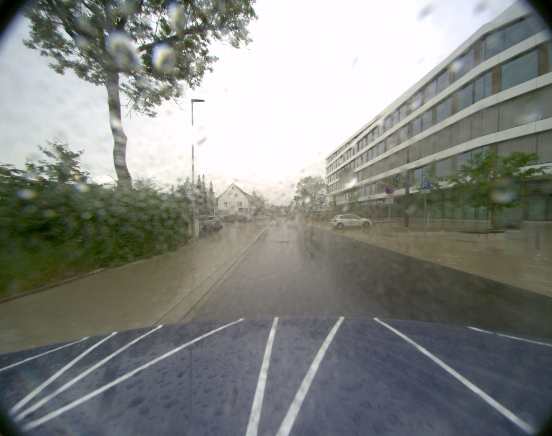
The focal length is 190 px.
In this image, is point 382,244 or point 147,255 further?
point 382,244

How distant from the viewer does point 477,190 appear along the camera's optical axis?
14.1 meters

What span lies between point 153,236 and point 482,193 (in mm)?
19388

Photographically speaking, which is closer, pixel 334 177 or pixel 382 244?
pixel 382 244

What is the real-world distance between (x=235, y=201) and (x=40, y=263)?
5836cm

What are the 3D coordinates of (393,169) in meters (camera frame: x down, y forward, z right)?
(-10.37, 39.70, 23.74)

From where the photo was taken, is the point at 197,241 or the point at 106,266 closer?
the point at 106,266

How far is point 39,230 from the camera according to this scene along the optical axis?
235 inches

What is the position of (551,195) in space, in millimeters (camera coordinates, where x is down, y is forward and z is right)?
(-2731, 21082, 29899)

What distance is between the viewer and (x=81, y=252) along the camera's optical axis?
17.9 feet

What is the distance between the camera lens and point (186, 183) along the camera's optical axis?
65358 millimetres

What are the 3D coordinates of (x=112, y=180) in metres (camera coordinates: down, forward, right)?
(-2.36, 11.67, -9.91)

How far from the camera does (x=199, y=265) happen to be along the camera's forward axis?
21.8ft

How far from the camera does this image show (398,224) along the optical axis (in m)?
20.7

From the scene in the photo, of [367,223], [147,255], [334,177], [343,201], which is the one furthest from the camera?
[334,177]

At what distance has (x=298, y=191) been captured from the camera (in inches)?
2368

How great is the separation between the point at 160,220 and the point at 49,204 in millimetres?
2960

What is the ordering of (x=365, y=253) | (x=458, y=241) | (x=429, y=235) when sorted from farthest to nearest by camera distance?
1. (x=429, y=235)
2. (x=458, y=241)
3. (x=365, y=253)

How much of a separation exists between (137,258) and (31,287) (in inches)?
102

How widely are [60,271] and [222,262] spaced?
400cm

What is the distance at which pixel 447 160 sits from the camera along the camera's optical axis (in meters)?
28.1

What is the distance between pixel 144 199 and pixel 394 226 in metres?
22.1

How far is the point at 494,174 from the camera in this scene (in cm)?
1478
